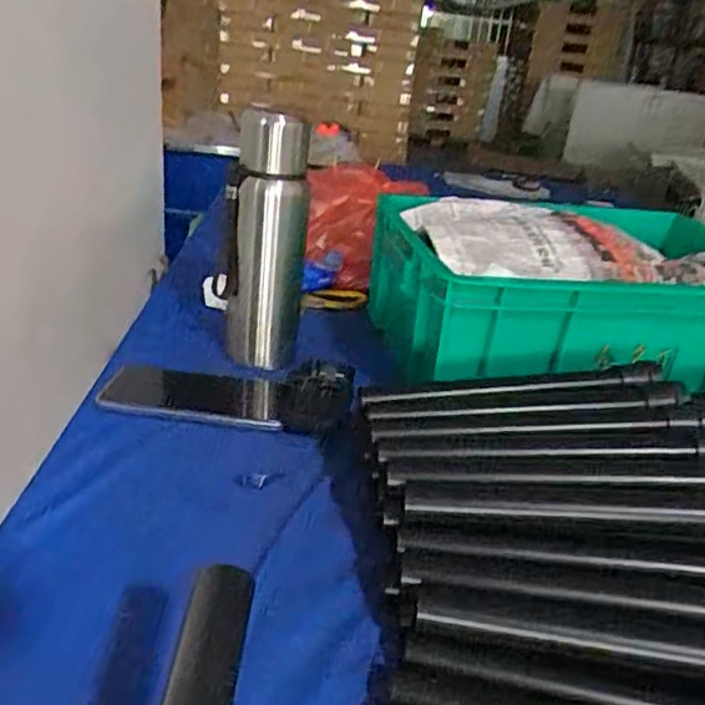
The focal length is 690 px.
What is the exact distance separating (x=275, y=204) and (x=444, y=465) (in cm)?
30.1

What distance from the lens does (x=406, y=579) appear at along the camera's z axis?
39.5 cm

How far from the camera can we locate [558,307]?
22.85 inches

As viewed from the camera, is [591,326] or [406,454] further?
[591,326]

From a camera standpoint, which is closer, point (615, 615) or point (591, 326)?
point (615, 615)

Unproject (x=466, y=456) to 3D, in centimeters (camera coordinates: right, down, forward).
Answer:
(7.6, 6.9, 46.2)

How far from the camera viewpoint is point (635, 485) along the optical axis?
43.9cm

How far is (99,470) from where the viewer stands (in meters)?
0.516

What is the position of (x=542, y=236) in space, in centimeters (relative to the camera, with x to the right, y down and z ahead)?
(18.2, -11.1, 66.2)

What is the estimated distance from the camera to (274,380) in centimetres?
65.9

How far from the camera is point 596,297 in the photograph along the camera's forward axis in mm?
578

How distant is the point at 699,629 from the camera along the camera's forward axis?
36.5cm

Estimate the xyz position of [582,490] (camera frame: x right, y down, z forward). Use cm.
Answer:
(14.2, 8.5, 42.9)

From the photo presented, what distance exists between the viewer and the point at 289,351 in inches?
28.65

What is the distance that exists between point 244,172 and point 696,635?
494mm

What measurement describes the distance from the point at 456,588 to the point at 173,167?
5.297 feet

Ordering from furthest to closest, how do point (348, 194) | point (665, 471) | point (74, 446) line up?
point (348, 194) > point (74, 446) > point (665, 471)

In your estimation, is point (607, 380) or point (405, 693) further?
point (607, 380)

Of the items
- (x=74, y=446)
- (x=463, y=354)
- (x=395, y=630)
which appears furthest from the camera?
(x=463, y=354)

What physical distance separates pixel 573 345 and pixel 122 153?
85.6 centimetres

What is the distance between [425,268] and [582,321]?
14.4cm

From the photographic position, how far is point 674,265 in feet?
2.239

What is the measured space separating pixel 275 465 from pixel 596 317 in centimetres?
29.9
